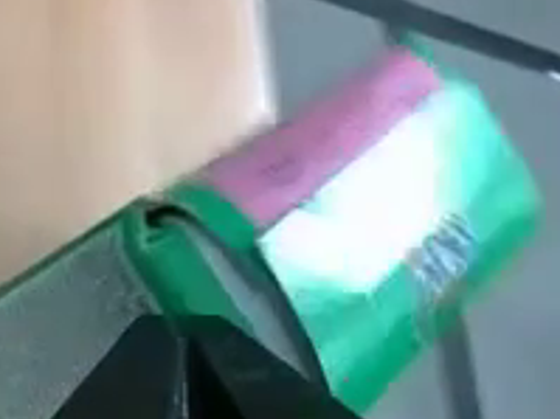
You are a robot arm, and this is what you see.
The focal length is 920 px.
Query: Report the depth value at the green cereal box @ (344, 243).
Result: Maybe 12.2 centimetres.
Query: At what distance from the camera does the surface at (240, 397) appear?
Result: Looks like 8.3 centimetres.
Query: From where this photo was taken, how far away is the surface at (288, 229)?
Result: 11.7 centimetres or so.
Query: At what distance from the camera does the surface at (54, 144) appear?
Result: About 24.5 centimetres.
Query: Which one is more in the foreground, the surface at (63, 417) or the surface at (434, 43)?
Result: The surface at (63, 417) is nearer.
